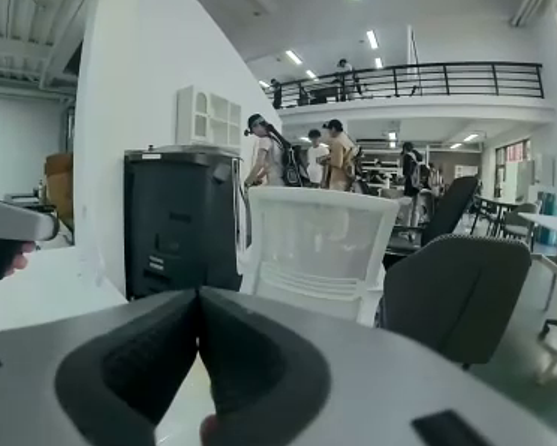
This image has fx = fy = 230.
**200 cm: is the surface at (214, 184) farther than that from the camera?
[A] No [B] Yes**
A

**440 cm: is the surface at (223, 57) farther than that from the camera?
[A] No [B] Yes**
A

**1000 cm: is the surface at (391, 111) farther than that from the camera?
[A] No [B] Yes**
A

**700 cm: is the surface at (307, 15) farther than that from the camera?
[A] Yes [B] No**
B

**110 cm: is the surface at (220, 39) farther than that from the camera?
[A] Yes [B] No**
A

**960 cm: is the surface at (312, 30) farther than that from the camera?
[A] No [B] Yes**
A

